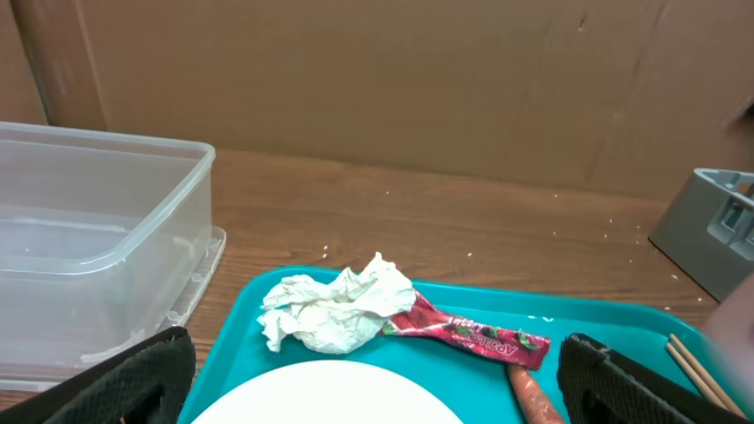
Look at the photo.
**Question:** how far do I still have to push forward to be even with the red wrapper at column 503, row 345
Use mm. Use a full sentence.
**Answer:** Measured along the approach axis, the fingertips are short of the red wrapper at column 503, row 345 by 141 millimetres.

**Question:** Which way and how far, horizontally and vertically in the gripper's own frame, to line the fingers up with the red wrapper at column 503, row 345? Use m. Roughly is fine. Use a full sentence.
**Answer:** The alignment correction needed for the red wrapper at column 503, row 345 in gripper coordinates is 0.09 metres to the right and 0.14 metres down.

